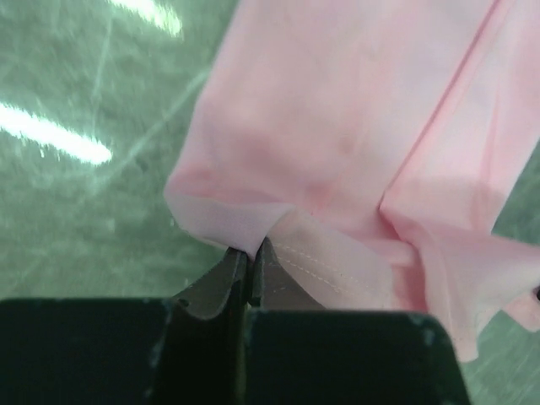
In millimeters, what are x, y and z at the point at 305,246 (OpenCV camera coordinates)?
(19, 22, 172)

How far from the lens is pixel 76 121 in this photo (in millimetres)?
169

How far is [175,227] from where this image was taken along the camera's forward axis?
0.671ft

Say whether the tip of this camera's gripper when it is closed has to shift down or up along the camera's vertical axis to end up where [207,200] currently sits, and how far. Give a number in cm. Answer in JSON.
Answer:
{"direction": "up", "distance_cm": 2.0}

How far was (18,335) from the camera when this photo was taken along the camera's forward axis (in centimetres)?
3.1

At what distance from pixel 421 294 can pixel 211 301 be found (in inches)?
7.75

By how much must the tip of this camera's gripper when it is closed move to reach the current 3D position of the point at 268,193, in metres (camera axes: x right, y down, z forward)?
(0.006, -0.025, 0.057)

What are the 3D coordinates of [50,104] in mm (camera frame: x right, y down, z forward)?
(-109, -50, 163)

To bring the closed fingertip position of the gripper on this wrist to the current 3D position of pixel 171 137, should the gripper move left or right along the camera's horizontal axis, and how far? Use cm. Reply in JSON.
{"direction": "left", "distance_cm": 4.9}

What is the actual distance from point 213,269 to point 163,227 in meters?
0.111

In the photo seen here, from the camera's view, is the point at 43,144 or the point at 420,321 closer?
the point at 420,321

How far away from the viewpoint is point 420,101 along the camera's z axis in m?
0.222

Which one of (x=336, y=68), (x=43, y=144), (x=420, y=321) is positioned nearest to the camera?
(x=420, y=321)

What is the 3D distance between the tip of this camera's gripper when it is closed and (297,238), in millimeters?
28

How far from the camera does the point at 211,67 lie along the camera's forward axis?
0.179 metres

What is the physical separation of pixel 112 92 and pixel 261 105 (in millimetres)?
79

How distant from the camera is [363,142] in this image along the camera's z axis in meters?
0.219

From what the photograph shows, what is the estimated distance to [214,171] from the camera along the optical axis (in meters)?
0.195

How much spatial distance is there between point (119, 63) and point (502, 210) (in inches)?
12.41

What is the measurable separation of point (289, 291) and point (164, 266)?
5.74 inches

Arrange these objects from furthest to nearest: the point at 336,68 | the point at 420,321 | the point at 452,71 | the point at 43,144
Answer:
1. the point at 452,71
2. the point at 336,68
3. the point at 43,144
4. the point at 420,321

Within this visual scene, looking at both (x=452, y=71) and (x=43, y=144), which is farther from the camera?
(x=452, y=71)

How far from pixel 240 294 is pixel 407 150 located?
18.9 cm

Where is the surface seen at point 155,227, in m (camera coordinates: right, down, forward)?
(-0.069, 0.014, 0.201)

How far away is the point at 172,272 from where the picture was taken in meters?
0.214

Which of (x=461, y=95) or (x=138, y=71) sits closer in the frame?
(x=138, y=71)

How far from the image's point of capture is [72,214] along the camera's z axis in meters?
0.184
